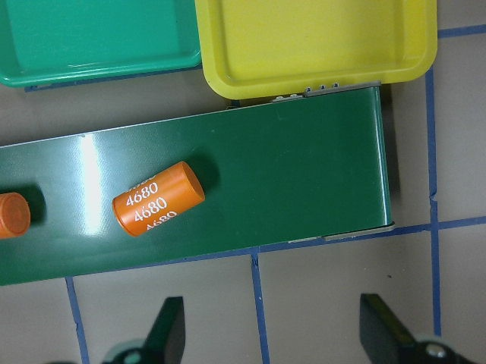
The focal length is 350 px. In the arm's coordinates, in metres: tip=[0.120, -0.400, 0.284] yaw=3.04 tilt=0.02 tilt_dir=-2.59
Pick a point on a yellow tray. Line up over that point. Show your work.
Yellow tray: pixel (266, 47)
Where the gripper would land: (253, 214)
Offset right in the image ≈ 0.022 m
Offset up in the image ≈ 0.191 m
Image right, in the arm's axes = (cos(yaw), sin(yaw)) = (cos(3.04), sin(3.04)) = (-0.995, 0.101)
Image up, in the arm's axes = (-sin(yaw), cos(yaw)) = (-0.101, -0.995)
Move = offset right · image right + offset up · image up = 0.022 · (-0.995, 0.101) + 0.191 · (-0.101, -0.995) = (-0.041, -0.188) m
Target = tip + move = (0.120, -0.400) + (-0.041, -0.188) = (0.079, -0.588) m
Length of the move = √((-0.041)² + (-0.188)²) = 0.192 m
Lined up before moving (within 0.02 m)? 0.192 ≥ 0.02, so no
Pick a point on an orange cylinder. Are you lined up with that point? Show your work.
Orange cylinder: pixel (159, 199)
Where the gripper would land: (253, 214)
Offset right in the image ≈ -0.093 m
Offset up in the image ≈ 0.024 m
Image right, in the arm's axes = (cos(yaw), sin(yaw)) = (cos(3.04), sin(3.04)) = (-0.995, 0.101)
Image up, in the arm's axes = (-sin(yaw), cos(yaw)) = (-0.101, -0.995)
Move = offset right · image right + offset up · image up = -0.093 · (-0.995, 0.101) + 0.024 · (-0.101, -0.995) = (0.090, -0.033) m
Target = tip + move = (0.120, -0.400) + (0.090, -0.033) = (0.210, -0.433) m
Length of the move = √(0.090² + (-0.033)²) = 0.096 m
Lined up (within 0.02 m)? 0.096 ≥ 0.02, so no
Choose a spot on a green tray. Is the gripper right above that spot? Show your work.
Green tray: pixel (63, 41)
Where the gripper would land: (253, 214)
Offset right in the image ≈ -0.218 m
Offset up in the image ≈ 0.202 m
Image right, in the arm's axes = (cos(yaw), sin(yaw)) = (cos(3.04), sin(3.04)) = (-0.995, 0.101)
Image up, in the arm's axes = (-sin(yaw), cos(yaw)) = (-0.101, -0.995)
Move = offset right · image right + offset up · image up = -0.218 · (-0.995, 0.101) + 0.202 · (-0.101, -0.995) = (0.197, -0.223) m
Target = tip + move = (0.120, -0.400) + (0.197, -0.223) = (0.317, -0.623) m
Length of the move = √(0.197² + (-0.223)²) = 0.298 m
Lined up (within 0.02 m)? 0.298 ≥ 0.02, so no
